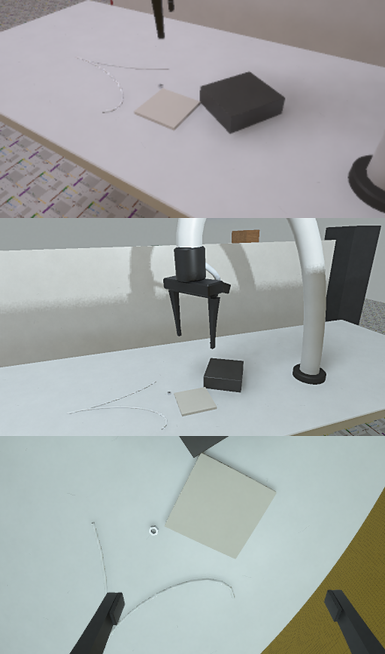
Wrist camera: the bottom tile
1. What's the 3D distance pixel 67,455 to the tile at pixel 219,506?
About 7.1 inches
2. Straight-line distance, the nut at pixel 152,532 to pixel 113,544?
About 2.1 inches
3. How far back from the lens is the nut at pixel 152,532?
About 11.6 inches
4. what is distance of pixel 67,455 to the camera
About 10.3 inches
